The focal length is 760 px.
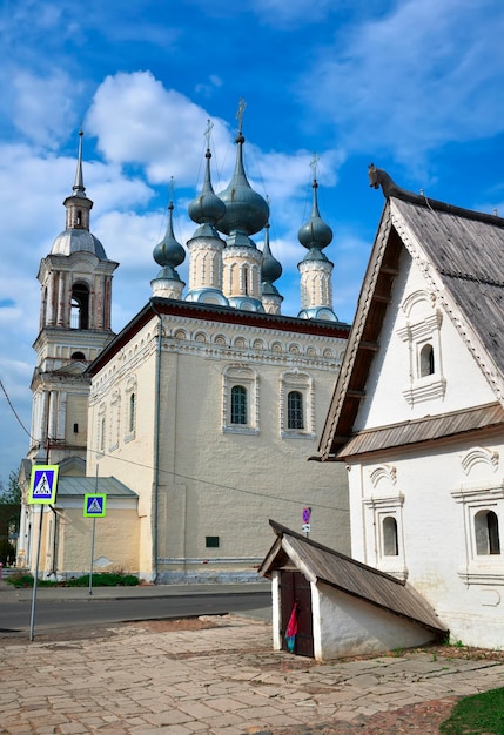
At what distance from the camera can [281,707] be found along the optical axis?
6.76 metres

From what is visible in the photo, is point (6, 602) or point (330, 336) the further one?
point (330, 336)

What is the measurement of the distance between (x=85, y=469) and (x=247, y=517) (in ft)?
51.4

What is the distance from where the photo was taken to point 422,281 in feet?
36.2

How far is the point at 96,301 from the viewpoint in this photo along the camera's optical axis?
1740 inches

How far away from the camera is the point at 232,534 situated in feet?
87.7

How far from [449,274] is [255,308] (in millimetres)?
23718

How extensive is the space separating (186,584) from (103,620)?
10.9 metres

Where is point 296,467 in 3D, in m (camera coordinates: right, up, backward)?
(1.69, -3.80, -28.64)

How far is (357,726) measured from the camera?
607cm

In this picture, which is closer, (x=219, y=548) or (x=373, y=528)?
(x=373, y=528)

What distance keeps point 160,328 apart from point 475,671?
20.1m

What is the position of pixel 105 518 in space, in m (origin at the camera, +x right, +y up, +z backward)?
(-5.22, -5.37, -26.95)

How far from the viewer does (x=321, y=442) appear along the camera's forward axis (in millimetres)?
12172

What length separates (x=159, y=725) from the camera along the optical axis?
20.5ft

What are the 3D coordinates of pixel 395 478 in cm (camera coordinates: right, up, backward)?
(207, -161, -1097)

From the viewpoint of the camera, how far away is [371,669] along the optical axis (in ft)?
27.5

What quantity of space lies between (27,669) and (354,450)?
5534mm

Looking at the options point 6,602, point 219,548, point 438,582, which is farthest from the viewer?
point 219,548

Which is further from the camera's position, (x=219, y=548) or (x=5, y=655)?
(x=219, y=548)

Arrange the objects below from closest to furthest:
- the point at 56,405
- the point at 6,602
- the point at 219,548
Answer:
1. the point at 6,602
2. the point at 219,548
3. the point at 56,405

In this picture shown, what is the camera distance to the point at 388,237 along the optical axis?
11.2 metres

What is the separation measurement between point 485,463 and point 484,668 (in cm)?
246
